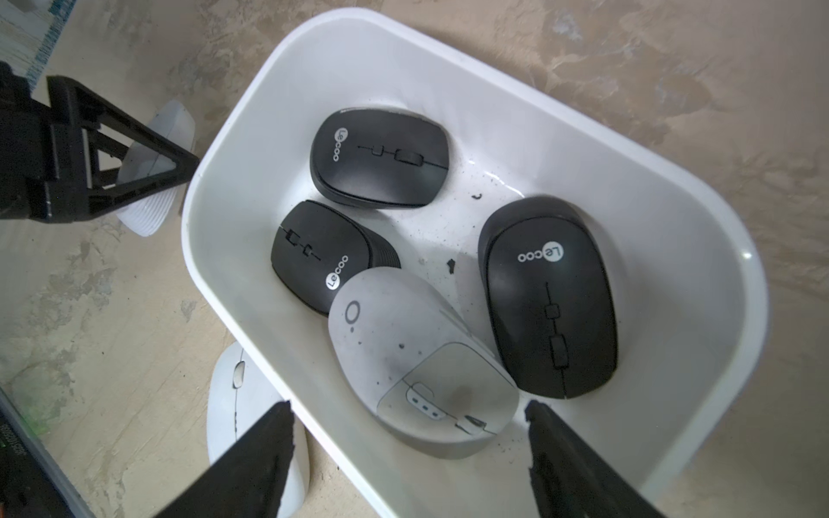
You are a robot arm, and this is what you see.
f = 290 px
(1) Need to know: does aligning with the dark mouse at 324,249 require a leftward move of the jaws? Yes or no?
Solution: yes
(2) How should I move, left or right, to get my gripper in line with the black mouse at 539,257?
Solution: right
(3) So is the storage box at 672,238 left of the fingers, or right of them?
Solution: right
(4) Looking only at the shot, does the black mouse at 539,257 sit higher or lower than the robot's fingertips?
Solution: higher
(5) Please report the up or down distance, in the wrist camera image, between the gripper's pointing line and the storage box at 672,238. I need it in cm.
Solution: up: 4.0
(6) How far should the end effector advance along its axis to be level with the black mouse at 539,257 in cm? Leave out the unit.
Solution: 6.8
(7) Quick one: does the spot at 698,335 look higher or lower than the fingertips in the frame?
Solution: higher
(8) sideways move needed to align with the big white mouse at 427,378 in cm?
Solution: right: 0.7
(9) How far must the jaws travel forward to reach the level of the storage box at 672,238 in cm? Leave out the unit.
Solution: 4.9
